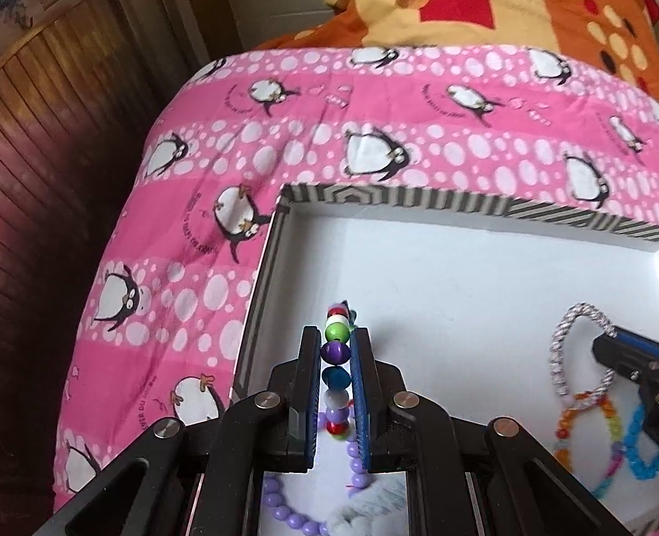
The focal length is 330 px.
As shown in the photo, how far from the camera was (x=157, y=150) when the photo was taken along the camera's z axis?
26.4cm

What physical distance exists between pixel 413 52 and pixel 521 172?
0.172 metres

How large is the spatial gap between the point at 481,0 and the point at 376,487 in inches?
17.89

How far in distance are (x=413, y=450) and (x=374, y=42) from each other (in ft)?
1.389

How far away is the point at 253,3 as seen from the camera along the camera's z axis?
1.511 ft

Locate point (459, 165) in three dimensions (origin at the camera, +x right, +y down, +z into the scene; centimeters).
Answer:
(10.0, -7.8, 22.9)

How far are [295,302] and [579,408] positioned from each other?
19.5 cm

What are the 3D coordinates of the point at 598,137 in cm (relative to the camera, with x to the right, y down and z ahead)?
(26.2, -12.6, 21.8)

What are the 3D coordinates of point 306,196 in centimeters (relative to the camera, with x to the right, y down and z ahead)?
(-1.5, -4.6, 20.6)

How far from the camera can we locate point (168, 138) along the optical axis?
26.6 cm

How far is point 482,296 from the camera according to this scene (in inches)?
7.41

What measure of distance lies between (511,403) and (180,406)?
198 millimetres

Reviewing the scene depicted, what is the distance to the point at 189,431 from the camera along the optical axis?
68 mm

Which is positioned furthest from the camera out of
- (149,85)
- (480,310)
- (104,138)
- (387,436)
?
(149,85)

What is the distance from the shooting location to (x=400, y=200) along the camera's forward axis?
19.9 cm

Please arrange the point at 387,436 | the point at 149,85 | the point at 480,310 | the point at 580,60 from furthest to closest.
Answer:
the point at 149,85 > the point at 580,60 > the point at 480,310 > the point at 387,436

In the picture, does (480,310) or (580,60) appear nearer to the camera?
(480,310)

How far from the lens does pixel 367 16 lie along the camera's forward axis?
13.07 inches

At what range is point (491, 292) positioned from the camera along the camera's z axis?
18.9cm

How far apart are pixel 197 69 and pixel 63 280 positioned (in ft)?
1.400

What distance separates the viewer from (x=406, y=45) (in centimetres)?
30.4

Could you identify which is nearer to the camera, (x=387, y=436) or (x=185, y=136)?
(x=387, y=436)

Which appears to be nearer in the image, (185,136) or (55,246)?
(185,136)
